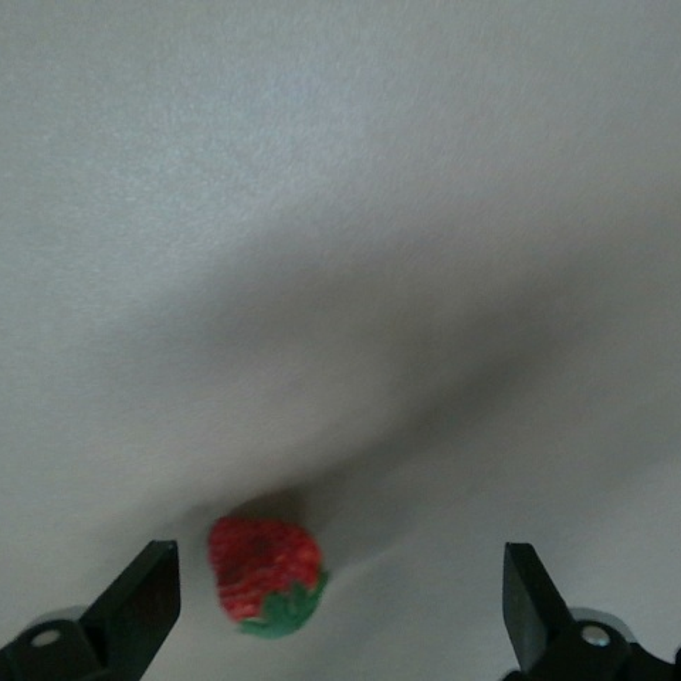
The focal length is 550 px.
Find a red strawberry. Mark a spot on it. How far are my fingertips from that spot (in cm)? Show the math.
Where the fingertips would meet: pixel (343, 554), depth ≈ 16.4 cm
Red strawberry: pixel (270, 578), depth ≈ 15.3 cm
Forward = object depth − fingertip depth = 15.3 − 16.4 = -1.1 cm
Right of the fingertips ≈ -2.0 cm
Down from the fingertips ≈ 0.2 cm
Distance = √(forward² + right² + down²) = √((-1.1)² + (-2.0)² + 0.2²) = 2.3 cm
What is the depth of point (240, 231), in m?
0.156
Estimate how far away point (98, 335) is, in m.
0.158
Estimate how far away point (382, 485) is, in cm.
17.5
